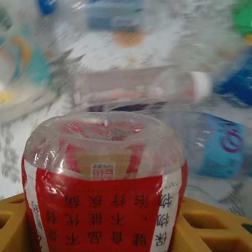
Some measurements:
1. From the camera, how far is the red label located at (103,189)?
a. 0.207 meters b. 0.057 meters c. 0.030 meters d. 0.108 meters
b.
2. Vertical misalignment, gripper frame, to the red label located at (103,189): how much and which way?
a. up: 0.031 meters b. down: 0.031 meters
a.
